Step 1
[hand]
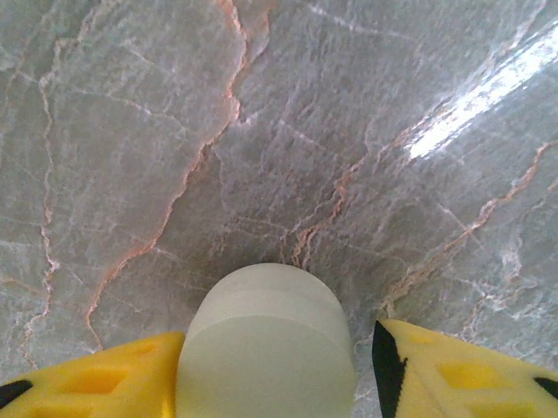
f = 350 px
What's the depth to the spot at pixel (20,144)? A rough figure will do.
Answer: 0.08 metres
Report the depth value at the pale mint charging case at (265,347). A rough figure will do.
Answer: 0.07 metres
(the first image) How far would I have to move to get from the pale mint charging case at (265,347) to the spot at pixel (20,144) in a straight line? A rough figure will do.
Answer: 0.07 metres
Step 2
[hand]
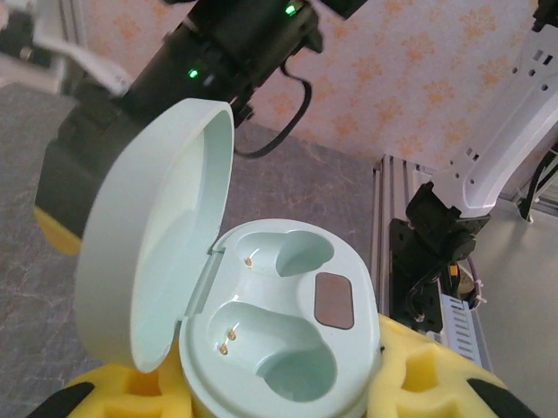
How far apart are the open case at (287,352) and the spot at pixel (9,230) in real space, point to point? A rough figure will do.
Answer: 0.48 metres
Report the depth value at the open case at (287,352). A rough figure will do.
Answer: 0.07 metres
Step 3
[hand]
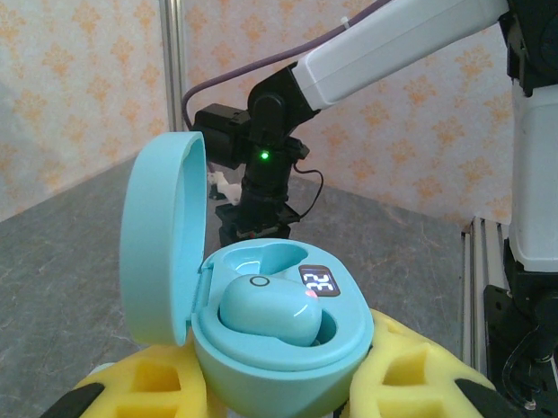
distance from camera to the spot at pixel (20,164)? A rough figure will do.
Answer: 0.59 metres
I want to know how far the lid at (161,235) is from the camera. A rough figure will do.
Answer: 0.06 metres
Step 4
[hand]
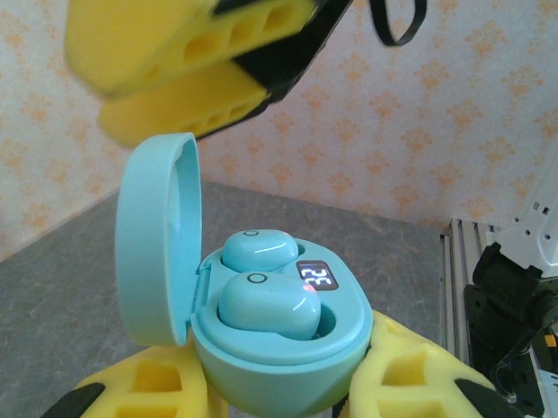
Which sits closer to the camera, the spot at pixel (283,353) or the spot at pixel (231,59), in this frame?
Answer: the spot at pixel (283,353)
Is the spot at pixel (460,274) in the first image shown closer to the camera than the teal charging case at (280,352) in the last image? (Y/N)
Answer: N
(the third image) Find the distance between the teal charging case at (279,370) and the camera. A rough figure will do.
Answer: 0.06 metres
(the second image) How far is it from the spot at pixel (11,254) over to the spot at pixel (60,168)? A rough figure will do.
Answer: 0.31 metres
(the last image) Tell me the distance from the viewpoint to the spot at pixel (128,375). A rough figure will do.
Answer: 0.07 metres
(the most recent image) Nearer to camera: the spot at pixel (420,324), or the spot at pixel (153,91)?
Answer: the spot at pixel (153,91)
